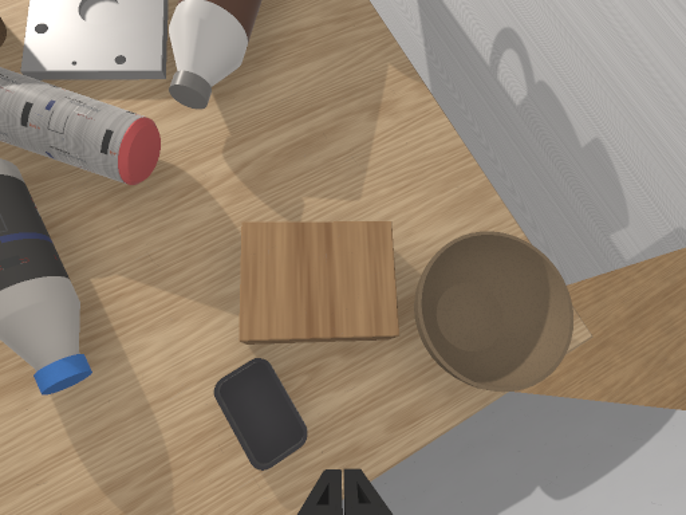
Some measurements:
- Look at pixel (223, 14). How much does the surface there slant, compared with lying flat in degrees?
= 31
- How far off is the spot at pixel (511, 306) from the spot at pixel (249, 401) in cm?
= 21.4
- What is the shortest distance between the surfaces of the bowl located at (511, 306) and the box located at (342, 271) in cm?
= 1.2
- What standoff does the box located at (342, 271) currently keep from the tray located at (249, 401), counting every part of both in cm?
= 1.0
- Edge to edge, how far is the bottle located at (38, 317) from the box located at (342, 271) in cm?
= 10.1
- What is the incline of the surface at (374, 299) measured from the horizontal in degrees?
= 0
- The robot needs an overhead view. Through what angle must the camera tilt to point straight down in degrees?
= 15
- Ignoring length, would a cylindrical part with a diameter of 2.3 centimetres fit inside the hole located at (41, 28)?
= nope
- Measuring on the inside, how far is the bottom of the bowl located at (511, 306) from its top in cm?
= 4.9
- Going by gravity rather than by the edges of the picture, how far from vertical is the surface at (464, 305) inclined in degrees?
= 90
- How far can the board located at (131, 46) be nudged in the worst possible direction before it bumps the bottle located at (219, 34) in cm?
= 1.6
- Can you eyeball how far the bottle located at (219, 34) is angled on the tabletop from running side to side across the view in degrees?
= 78
